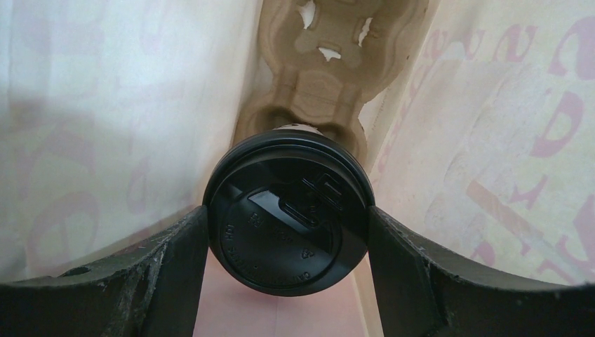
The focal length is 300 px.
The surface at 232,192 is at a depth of 13.0 centimeters.
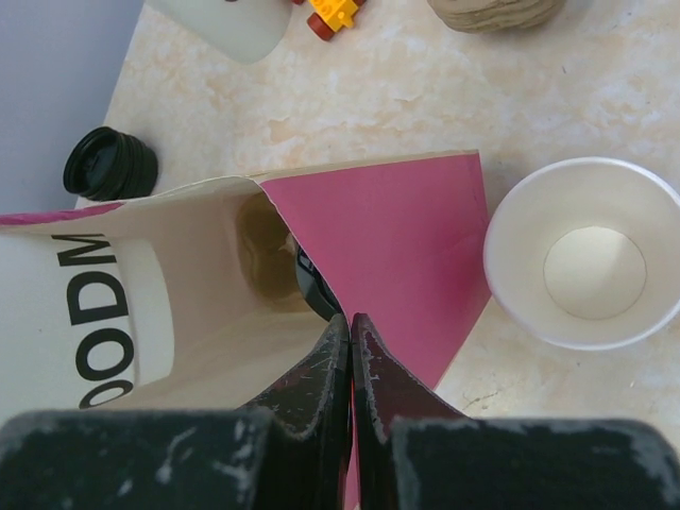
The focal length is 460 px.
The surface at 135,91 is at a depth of 64.3 centimeters.
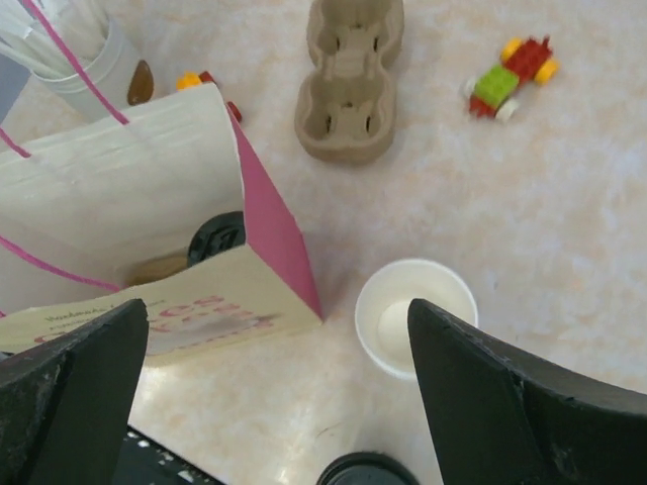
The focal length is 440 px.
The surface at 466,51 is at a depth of 55.3 centimeters.
